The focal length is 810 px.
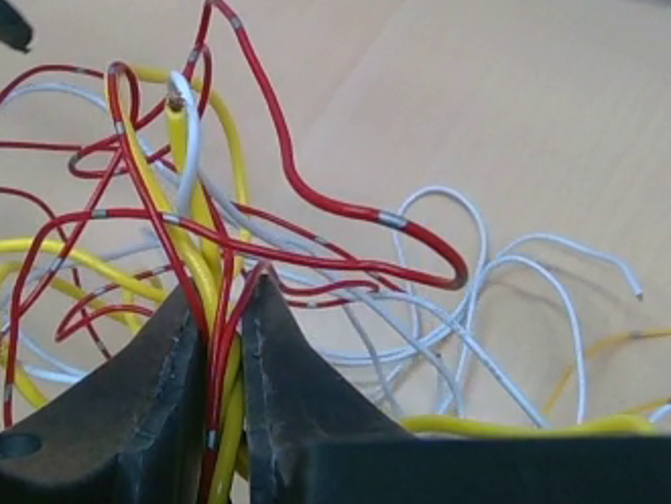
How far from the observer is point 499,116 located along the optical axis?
0.304 m

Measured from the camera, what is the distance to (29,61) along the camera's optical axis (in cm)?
39.4

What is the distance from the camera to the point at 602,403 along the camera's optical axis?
247 mm

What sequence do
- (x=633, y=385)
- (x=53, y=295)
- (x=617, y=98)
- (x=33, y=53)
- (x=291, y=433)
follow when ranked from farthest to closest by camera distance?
1. (x=33, y=53)
2. (x=53, y=295)
3. (x=617, y=98)
4. (x=633, y=385)
5. (x=291, y=433)

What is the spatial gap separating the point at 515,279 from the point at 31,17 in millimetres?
296

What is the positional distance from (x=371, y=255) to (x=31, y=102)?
0.199m

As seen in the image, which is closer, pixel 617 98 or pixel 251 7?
pixel 617 98

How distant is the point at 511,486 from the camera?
3.4cm

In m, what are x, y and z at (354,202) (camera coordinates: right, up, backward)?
(0.007, 0.019, -0.303)

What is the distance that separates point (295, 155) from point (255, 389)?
9.18 inches

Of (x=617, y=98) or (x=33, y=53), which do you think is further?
(x=33, y=53)

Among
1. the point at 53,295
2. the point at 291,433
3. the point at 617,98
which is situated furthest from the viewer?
the point at 53,295

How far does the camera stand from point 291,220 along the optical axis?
30.7 cm

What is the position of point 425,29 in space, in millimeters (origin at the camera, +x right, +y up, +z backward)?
(37, 93, -334)

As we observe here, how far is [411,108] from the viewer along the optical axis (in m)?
0.317

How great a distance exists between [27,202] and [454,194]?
0.187m

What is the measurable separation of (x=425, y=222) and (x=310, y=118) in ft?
0.234

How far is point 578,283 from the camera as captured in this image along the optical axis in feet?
0.873

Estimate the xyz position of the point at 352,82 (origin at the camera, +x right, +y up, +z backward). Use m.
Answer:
(0.007, 0.070, -0.331)

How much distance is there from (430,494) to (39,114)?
0.377 metres

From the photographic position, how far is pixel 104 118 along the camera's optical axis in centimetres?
36.0

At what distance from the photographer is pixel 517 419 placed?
25.1 centimetres

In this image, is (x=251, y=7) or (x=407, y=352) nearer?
(x=407, y=352)
